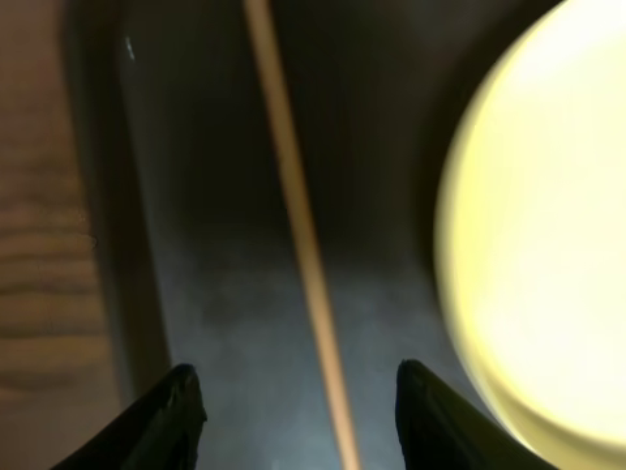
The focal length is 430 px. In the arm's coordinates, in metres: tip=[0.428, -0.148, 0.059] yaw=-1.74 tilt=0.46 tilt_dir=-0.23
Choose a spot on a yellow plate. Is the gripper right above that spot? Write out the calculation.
Yellow plate: at (569, 247)
Going straight down, the gripper lands at: (280, 328)
Gap right in the image: about 0.107 m
Gap up in the image: about 0.032 m
Image right, in the arm's axes = (cos(yaw), sin(yaw)) = (cos(-1.74), sin(-1.74)) = (-0.168, -0.986)
Image up, in the arm's axes = (-sin(yaw), cos(yaw)) = (0.986, -0.168)
Move = gap right * image right + gap up * image up = 0.107 * (-0.168, -0.986) + 0.032 * (0.986, -0.168) = (0.014, -0.111) m
New position = tip + move = (0.428, -0.148) + (0.014, -0.111) = (0.442, -0.259) m
Distance to move = sqrt(0.014^2 + (-0.111)^2) = 0.112 m
Lined up (within 0.02 m)? 0.112 >= 0.02, so no
